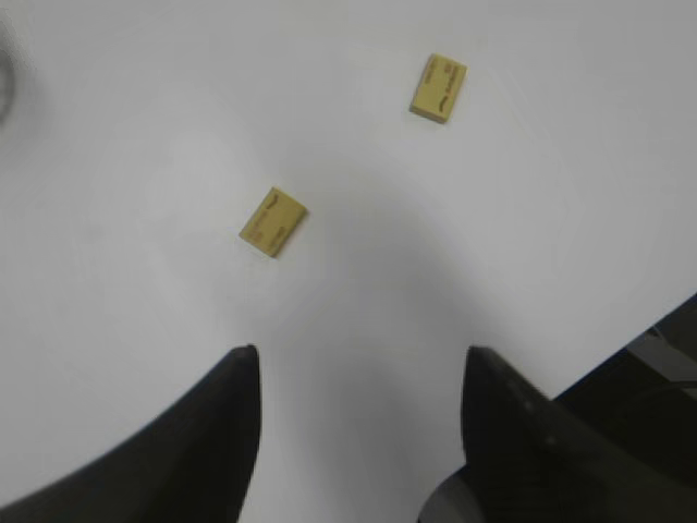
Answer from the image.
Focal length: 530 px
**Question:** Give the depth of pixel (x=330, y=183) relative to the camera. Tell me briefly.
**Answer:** About 303 mm.

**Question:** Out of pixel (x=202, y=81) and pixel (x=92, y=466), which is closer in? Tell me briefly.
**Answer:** That would be pixel (x=92, y=466).

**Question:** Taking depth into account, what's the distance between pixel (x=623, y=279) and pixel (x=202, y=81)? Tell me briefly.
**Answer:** 265 mm

